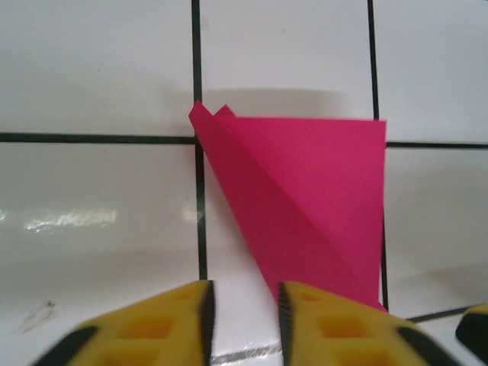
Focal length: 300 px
[request] Could you work out the full three-part move from my fingertips to the magenta-pink folded paper plane at (305, 198), in centimeters? Count right and down and forward as positive.
[reply] 2.6, -0.8, 4.7
